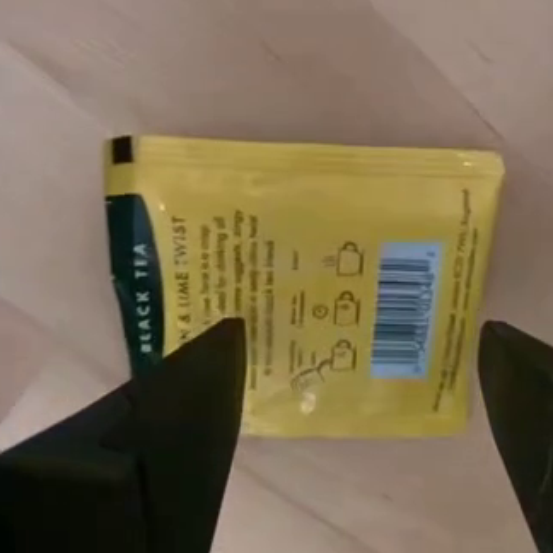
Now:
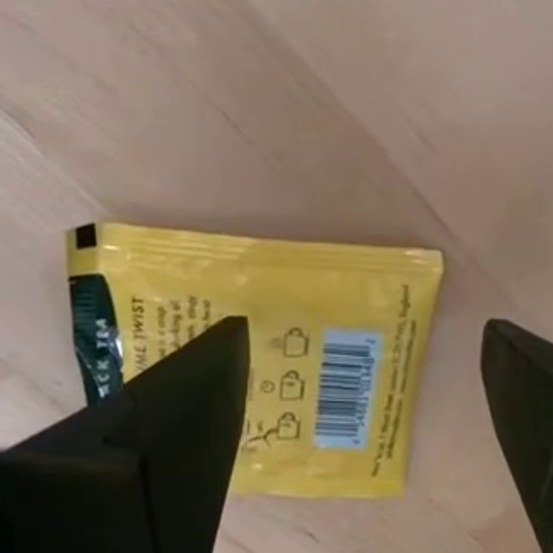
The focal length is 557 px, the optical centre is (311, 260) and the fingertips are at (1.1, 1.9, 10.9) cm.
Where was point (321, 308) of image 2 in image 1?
[376, 218]
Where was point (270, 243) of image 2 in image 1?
[316, 149]
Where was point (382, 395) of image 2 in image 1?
[444, 314]
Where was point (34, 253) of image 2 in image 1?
[74, 206]
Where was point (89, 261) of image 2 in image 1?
[126, 179]
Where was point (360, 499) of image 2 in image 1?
[421, 439]
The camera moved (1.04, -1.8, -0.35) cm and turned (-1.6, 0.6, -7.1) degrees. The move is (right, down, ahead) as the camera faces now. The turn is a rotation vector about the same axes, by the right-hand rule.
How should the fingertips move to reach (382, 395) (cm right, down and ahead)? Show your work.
Match in image 1: (444, 314)
Lens distortion: small
Without the rotation = (444, 314) rotated by (1.6, -0.6, 7.1) degrees = (431, 314)
Parallax in y = 314 - 395 = -81 px
Pixels from centre = 314 - 260 = 54 px
Depth = (focal length * move down - pixels from centre * move ahead) / parallax = (557 * (-1.8) - 54 * (-0.35)) / (-81) = (-1002.6 - (-18.9)) / (-81) = -983.7 / (-81) = 12.1 cm
Right of the camera = (x - centre x) * depth / focal length = (382 - 311) * 12.1 / 557 = 1.5 cm
Down from the camera = (y - centre y) * depth / focal length = (395 - 260) * 12.1 / 557 = 2.9 cm
From the fingertips = (right, down, depth) - fingertips = (1.5, 2.9, 12.1) - (1.1, 1.9, 10.9) = (0.4, 1.0, 1.2) cm
Between the fingers? maybe
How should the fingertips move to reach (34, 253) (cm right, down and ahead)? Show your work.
Match in image 1: (74, 206)
Lens distortion: small
Without the rotation = (74, 206) rotated by (1.6, -0.6, 7.1) degrees = (76, 160)
Parallax in y = 160 - 253 = -93 px
Pixels from centre = 160 - 260 = -100 px
Depth = (focal length * move down - pixels from centre * move ahead) / parallax = (557 * (-1.8) - (-100) * (-0.35)) / (-93) = (-1002.6 - 35) / (-93) = -1037.6 / (-93) = 11.2 cm
Right of the camera = (x - centre x) * depth / focal length = (34 - 311) * 11.2 / 557 = -5.6 cm
Down from the camera = (y - centre y) * depth / focal length = (253 - 260) * 11.2 / 557 = -0.1 cm
From the fingertips = (right, down, depth) - fingertips = (-5.6, -0.1, 11.2) - (1.1, 1.9, 10.9) = (-6.7, -2.0, 0.3) cm
Between the fingers? no
